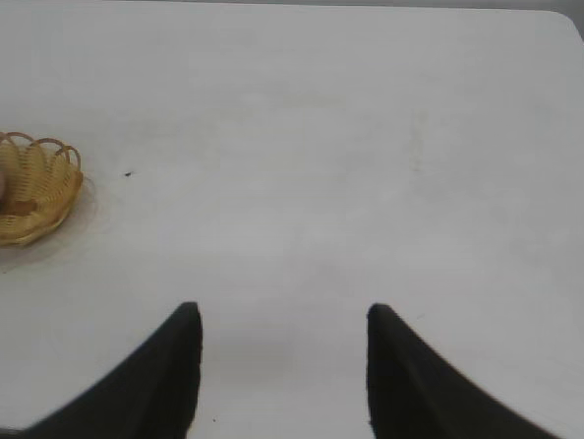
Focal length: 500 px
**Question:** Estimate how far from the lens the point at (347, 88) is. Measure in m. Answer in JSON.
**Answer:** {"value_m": 0.517}

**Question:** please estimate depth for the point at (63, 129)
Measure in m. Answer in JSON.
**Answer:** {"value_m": 0.477}

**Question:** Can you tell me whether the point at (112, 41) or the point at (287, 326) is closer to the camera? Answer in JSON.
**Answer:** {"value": "point at (287, 326)"}

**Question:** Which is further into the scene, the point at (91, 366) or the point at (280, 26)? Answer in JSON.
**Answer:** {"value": "point at (280, 26)"}

